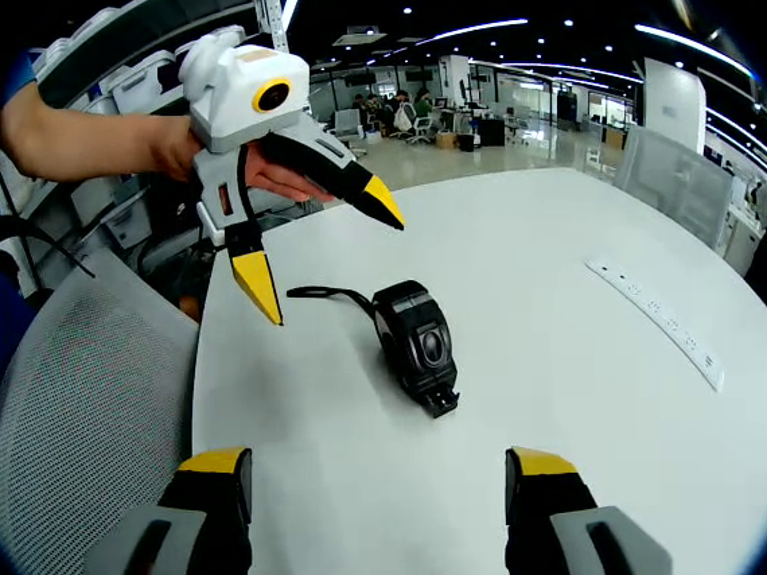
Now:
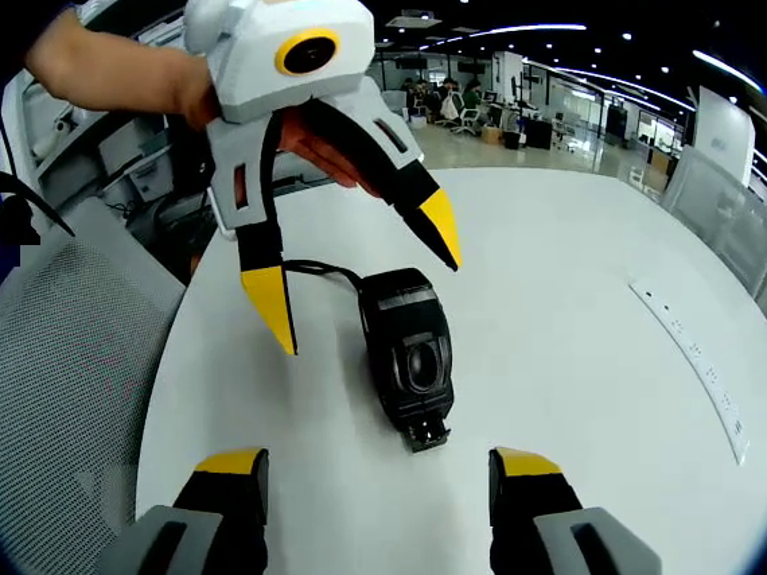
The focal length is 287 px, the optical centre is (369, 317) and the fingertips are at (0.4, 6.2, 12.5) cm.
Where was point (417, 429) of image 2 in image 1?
[434, 399]
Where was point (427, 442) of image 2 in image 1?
[443, 407]
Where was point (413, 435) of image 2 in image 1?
[432, 403]
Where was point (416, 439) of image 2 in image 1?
[435, 406]
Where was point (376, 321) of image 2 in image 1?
[392, 319]
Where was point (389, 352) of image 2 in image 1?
[406, 340]
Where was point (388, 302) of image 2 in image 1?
[399, 306]
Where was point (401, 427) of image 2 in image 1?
[421, 401]
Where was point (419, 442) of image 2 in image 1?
[438, 408]
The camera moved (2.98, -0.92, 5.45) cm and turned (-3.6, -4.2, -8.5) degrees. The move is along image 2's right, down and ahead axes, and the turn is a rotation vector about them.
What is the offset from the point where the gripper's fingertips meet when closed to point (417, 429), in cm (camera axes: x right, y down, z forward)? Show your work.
Match in image 1: (434, 399)
Lens distortion: small
Corrected for the turn = (434, 399) rotated by (3.6, 4.2, 8.5) degrees = (444, 391)
Parallax in y = 391 − 429 = -38 px
Pixels from centre = 391 − 317 = 74 px
Depth = (focal length × move down − pixels from centre × move ahead) ÷ parallax = (287 × (-0.92) − 74 × 5.45) ÷ (-38) = (-264.04 − 403.3) ÷ (-38) = -667.34 ÷ (-38) = 17.6 cm
Right of the camera ≈ 3.2 cm
Down from the camera ≈ 7.4 cm
From the fingertips = (right, down, depth) − fingertips = (3.2, 7.4, 17.6) − (0.4, 6.2, 12.5) = (2.8, 1.2, 5.1) cm
Between the fingers? no
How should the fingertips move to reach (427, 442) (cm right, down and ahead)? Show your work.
Match in image 1: (443, 407)
Lens distortion: too large to triangulate
Depth ≈ 16.3 cm
Right of the camera ≈ 3.6 cm
Down from the camera ≈ 7.7 cm
From the fingertips = (right, down, depth) − fingertips = (3.6, 7.7, 16.3) − (0.4, 6.2, 12.5) = (3.2, 1.5, 3.8) cm
Between the fingers? no
